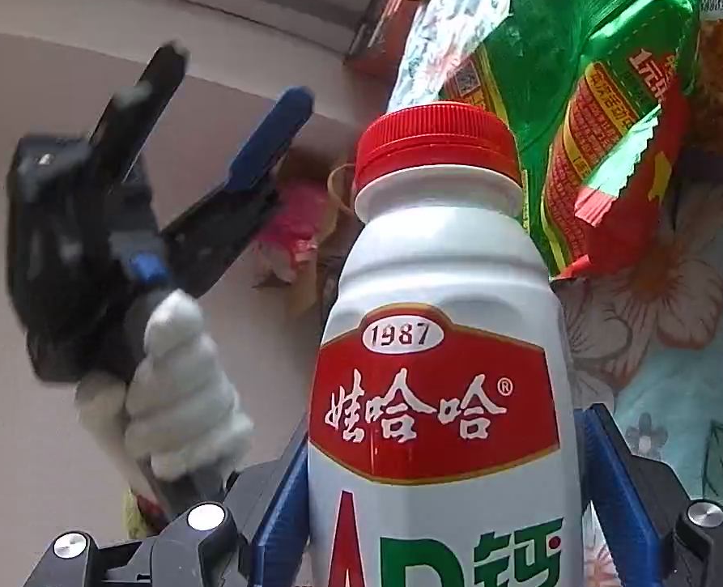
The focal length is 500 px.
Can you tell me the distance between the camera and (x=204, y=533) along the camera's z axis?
77 mm

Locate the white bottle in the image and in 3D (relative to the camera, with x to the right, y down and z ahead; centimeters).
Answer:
(450, 491), at (1.4, 3.3, 7.8)

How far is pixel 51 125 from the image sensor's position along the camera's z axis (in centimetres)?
125.7

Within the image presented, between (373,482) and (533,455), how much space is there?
2.9 cm

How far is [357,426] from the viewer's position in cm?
8.7

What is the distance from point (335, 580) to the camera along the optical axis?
0.081 m

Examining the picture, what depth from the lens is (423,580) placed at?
0.239ft

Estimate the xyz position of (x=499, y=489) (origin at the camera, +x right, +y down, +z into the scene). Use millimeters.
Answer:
(23, 34, 78)

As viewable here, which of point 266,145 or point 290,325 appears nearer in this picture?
point 266,145

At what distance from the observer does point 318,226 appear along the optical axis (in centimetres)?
139.6

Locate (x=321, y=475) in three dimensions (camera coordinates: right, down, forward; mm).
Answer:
(-9, 35, 92)

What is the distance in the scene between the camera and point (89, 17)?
1.111 meters

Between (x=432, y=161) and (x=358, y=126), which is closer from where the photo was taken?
(x=432, y=161)

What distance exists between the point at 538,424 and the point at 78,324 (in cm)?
19.5

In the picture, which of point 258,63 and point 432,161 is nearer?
point 432,161

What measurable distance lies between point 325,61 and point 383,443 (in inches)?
57.95

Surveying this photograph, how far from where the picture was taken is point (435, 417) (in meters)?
0.082

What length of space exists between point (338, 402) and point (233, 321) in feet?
5.215
